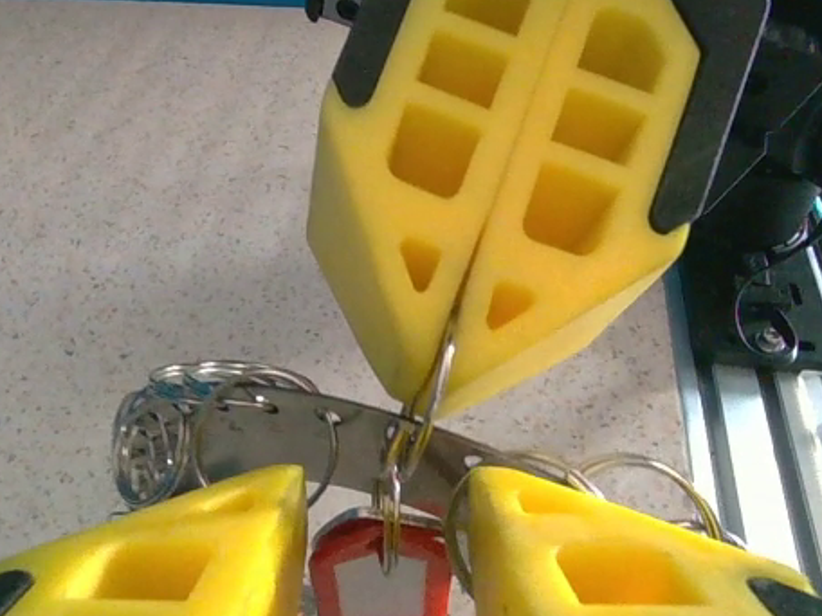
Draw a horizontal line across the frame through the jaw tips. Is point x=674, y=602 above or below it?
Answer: below
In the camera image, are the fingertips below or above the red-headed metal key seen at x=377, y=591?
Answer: above
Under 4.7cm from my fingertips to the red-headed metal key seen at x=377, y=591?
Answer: yep
